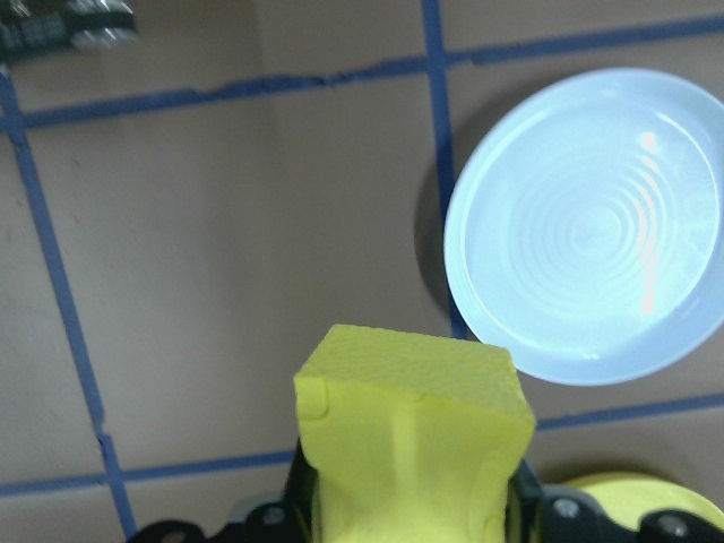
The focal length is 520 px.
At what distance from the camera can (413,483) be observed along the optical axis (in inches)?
4.94

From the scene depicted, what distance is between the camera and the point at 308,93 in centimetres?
29.6

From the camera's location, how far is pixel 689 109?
0.295 meters

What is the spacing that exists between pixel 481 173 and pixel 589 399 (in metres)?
0.172

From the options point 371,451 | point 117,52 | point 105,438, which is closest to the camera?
point 371,451

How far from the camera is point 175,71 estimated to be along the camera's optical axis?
291 mm

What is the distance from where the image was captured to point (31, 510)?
14.35 inches

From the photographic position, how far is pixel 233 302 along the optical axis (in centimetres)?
32.7

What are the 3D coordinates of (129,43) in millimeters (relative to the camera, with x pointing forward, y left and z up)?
(287, 130, 125)

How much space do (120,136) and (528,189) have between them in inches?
9.37

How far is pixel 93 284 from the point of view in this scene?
12.57 inches

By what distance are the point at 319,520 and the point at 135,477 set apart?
280mm

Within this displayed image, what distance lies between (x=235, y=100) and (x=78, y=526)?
1.034 feet

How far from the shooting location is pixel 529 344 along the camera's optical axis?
1.086 feet

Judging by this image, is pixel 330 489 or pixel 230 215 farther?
pixel 230 215

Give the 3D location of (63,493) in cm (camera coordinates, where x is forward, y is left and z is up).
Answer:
(36.0, 20.9, -15.4)

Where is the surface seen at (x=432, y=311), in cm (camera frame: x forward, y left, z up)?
(33.2, -4.2, -2.6)

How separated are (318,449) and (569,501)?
58 mm

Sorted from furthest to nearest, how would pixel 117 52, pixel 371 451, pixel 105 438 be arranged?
pixel 105 438
pixel 117 52
pixel 371 451

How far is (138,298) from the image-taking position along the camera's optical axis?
322mm

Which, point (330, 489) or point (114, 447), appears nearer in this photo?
point (330, 489)

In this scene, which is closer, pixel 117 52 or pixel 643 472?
pixel 117 52

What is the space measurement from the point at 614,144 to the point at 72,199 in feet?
1.039
